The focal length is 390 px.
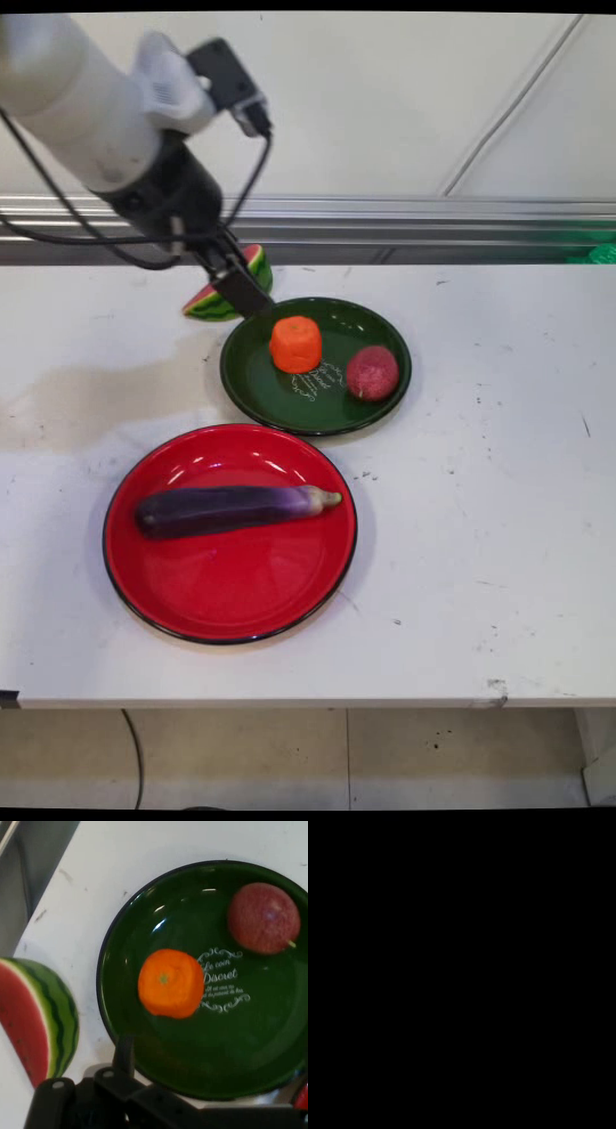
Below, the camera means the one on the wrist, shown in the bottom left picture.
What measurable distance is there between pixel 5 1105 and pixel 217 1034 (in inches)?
8.84

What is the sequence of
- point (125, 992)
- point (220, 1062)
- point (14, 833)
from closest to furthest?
1. point (220, 1062)
2. point (125, 992)
3. point (14, 833)

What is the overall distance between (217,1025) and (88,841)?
0.257m

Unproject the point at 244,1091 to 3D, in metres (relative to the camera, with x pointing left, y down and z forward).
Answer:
(-0.077, 0.099, 0.333)

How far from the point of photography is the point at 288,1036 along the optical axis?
1.170ft

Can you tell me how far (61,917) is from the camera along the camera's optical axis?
17.08 inches

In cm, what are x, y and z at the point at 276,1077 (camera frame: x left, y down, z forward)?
(-10.4, 8.7, 33.4)

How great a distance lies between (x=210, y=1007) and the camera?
38.0 centimetres

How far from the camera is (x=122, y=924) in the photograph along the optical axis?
15.40 inches

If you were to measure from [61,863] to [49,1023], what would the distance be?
201 mm

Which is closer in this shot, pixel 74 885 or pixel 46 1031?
pixel 46 1031

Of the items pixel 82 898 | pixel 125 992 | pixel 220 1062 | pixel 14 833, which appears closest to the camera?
pixel 220 1062

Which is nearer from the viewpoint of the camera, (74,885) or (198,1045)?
(198,1045)

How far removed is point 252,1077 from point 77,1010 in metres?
0.185

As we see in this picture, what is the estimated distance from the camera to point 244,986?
379 mm

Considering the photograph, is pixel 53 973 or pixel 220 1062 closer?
pixel 220 1062

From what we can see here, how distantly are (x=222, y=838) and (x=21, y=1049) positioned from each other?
0.996 ft

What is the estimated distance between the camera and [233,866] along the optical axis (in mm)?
379

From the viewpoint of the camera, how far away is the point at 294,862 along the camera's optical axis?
401mm

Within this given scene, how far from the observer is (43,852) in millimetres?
740

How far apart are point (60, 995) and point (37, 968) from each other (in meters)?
0.038

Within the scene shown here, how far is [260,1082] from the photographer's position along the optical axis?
13.24 inches

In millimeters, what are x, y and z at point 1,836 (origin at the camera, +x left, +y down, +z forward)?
(195, -177, 498)
